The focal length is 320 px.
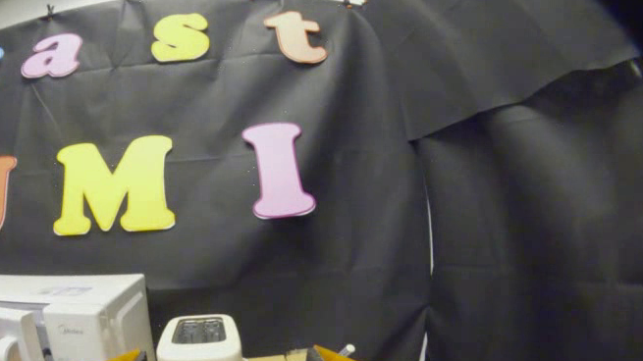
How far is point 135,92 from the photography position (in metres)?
0.807

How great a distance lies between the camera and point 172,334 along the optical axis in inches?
16.15

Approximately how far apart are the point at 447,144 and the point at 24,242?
1.235 meters

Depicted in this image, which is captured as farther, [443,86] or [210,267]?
[443,86]

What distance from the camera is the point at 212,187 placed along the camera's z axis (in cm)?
79.9

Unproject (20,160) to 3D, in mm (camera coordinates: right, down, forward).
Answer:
(-845, -117, 601)

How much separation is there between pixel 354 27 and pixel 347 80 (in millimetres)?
334

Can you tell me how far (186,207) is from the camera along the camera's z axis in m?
0.763

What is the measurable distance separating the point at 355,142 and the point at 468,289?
0.565m

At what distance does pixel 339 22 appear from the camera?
1.101 m

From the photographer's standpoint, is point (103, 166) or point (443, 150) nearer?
point (103, 166)

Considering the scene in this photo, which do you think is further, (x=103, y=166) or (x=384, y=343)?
(x=384, y=343)

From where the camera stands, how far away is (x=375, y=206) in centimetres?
90.5

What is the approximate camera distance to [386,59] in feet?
3.533

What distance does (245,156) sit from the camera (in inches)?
33.41

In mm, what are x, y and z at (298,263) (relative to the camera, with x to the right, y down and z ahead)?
(-54, 248, 811)

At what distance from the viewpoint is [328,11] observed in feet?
3.704

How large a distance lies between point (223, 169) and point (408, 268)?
62.4cm

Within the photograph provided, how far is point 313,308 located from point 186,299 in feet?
1.142

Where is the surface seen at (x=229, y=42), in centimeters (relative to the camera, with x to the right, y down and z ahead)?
(-26.4, -54.4, 95.0)

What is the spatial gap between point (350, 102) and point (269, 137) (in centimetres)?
30.6
